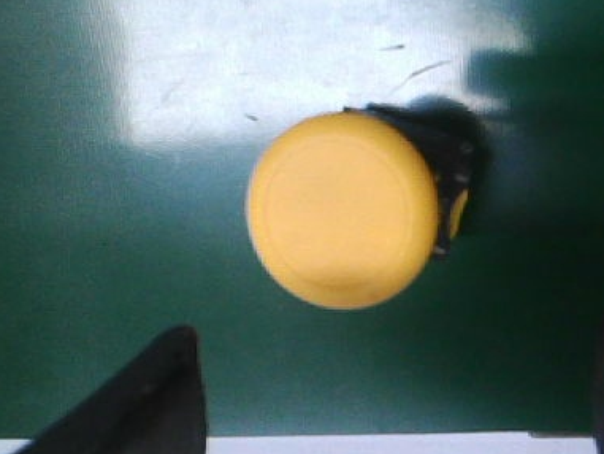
**Question:** Ignore everything else; how wide is the yellow button at pixel (341, 191) (cm)?
**Answer:** ~4.0 centimetres

**Question:** What's the depth of the yellow button at pixel (341, 191) in this frame (cm)?
**Answer:** ~15.6 centimetres

